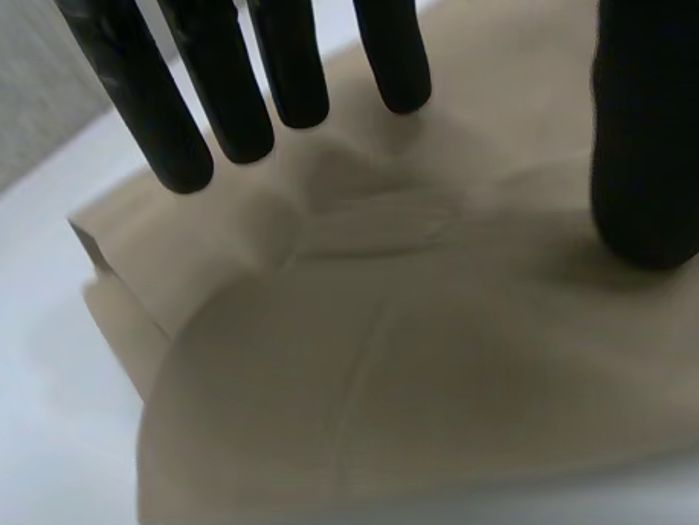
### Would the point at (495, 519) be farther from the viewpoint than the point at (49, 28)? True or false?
false

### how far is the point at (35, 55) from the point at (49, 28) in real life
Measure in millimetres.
27

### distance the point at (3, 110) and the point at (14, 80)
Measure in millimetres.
27

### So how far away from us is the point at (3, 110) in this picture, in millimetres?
494

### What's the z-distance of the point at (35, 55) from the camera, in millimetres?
500

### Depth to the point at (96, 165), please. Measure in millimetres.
477

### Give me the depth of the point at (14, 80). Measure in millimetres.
494

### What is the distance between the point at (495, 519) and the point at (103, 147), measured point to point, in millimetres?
422

